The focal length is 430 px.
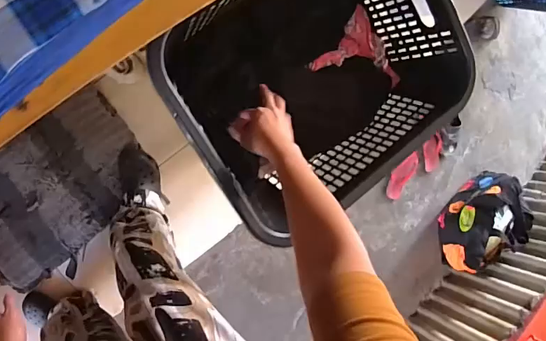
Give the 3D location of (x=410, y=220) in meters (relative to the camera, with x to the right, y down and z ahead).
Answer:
(0.513, 0.187, 1.539)

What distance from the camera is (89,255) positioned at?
3.694ft

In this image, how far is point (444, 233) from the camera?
157.0cm

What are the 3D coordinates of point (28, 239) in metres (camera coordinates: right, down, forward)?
(-0.655, 0.204, 1.037)

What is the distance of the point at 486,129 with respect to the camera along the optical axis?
162.6 centimetres

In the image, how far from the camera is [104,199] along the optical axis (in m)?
1.117

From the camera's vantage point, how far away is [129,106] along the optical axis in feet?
3.551

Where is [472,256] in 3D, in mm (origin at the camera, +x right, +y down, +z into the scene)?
(723, 313, 1420)

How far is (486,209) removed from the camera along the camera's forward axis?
147.3 centimetres

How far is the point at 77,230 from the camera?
3.601ft

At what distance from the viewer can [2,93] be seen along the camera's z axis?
380mm

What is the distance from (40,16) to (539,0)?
1.774m

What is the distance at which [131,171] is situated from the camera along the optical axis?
3.552 feet
